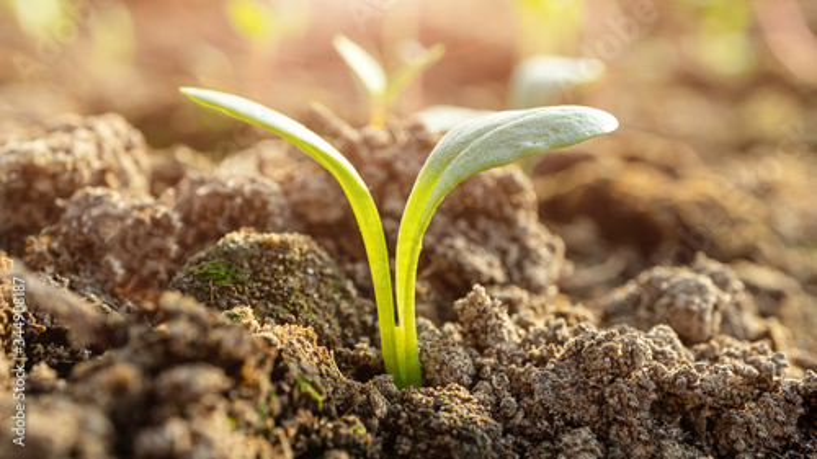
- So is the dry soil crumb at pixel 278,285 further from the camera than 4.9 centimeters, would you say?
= yes
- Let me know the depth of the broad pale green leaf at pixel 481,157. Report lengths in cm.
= 9.2
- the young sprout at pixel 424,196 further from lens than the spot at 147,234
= no
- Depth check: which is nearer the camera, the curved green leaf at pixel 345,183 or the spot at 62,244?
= curved green leaf at pixel 345,183
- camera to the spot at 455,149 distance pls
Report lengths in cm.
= 9.6
